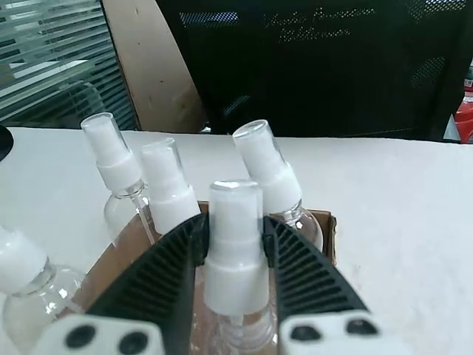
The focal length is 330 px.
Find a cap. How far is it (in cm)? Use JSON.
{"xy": [117, 164], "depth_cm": 19.3}
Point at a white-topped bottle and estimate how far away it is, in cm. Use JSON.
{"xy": [126, 211], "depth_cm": 21.0}
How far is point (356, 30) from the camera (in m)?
0.45
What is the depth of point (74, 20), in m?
0.99
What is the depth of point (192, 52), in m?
0.53
